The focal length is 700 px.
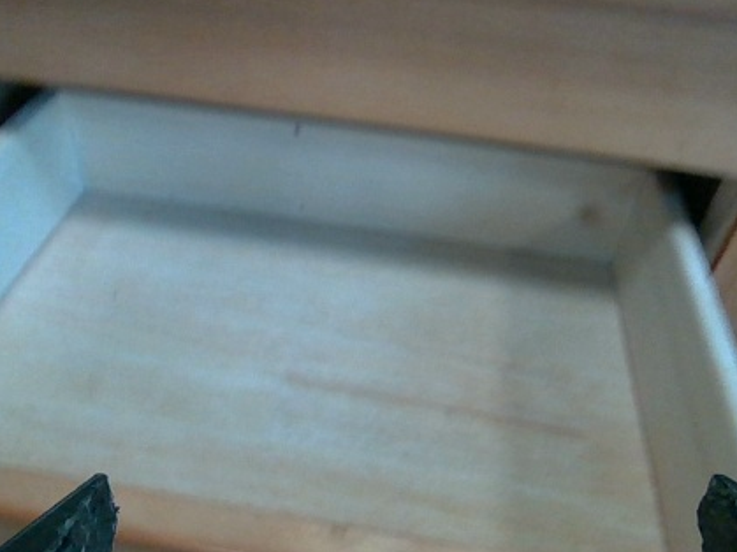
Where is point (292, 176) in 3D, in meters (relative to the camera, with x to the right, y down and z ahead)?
(-0.045, -0.059, 0.423)

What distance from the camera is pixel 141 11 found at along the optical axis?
0.297 metres

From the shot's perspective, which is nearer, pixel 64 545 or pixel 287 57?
pixel 64 545

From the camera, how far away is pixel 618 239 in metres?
0.421

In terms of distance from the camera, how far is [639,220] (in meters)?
0.394

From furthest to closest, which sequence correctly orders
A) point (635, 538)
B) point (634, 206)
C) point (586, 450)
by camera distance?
1. point (634, 206)
2. point (586, 450)
3. point (635, 538)

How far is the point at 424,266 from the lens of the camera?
1.379ft

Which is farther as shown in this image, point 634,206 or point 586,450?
point 634,206

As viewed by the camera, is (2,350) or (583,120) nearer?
(583,120)

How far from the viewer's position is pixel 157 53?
0.309 metres

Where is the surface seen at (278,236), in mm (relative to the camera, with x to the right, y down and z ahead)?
(-55, -24, 429)

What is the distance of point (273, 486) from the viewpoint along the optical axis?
29.8cm

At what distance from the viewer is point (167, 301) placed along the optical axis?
38.0 cm

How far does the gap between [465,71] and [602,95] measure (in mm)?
57

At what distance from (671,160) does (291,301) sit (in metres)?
0.200

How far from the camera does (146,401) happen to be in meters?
0.327

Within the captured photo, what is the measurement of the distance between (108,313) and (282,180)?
13.0 centimetres

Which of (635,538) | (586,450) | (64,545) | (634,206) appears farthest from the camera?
(634,206)

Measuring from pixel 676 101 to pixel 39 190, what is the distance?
12.84 inches

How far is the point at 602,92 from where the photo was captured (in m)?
0.296

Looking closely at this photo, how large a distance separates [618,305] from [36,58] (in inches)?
12.90

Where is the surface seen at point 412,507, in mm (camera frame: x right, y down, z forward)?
(19, 100, 297)

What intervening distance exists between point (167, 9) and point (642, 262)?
26.4cm
